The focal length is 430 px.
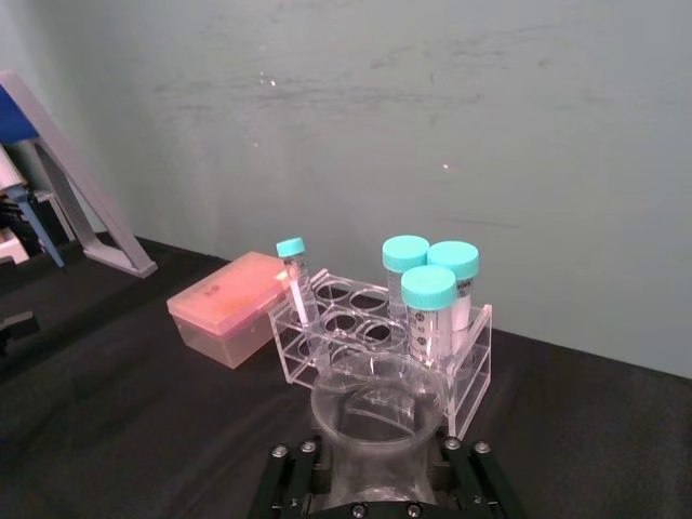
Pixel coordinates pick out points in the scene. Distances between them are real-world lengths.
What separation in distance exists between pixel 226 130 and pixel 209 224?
28.8 cm

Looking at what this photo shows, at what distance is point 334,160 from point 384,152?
0.345ft

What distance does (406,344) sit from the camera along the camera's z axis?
1.001ft

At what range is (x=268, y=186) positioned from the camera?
0.896 meters

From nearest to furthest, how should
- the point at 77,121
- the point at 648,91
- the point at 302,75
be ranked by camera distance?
1. the point at 648,91
2. the point at 302,75
3. the point at 77,121

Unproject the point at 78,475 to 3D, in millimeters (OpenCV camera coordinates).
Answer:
(-204, 164, 322)

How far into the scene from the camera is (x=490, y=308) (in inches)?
12.18

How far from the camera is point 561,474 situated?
0.276 meters

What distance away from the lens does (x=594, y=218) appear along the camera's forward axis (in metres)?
0.567

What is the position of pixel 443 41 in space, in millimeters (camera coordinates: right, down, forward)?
(132, -294, 569)

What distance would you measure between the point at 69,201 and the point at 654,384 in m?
0.725

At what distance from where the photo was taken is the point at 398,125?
663 millimetres

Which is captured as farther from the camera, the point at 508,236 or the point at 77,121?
the point at 77,121

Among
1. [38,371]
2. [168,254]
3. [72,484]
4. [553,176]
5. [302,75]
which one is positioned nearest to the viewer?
[72,484]

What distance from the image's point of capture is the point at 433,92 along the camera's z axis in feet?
1.995

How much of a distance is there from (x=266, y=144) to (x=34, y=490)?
0.666m

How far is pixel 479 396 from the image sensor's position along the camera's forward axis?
327 millimetres

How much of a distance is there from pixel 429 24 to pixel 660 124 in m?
0.307

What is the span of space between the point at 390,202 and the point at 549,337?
0.344 metres

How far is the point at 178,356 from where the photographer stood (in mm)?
428

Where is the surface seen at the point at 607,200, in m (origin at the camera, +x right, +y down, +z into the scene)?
(0.339, -0.078, 0.548)

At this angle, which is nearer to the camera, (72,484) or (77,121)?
(72,484)

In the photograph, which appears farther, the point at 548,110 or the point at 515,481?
the point at 548,110
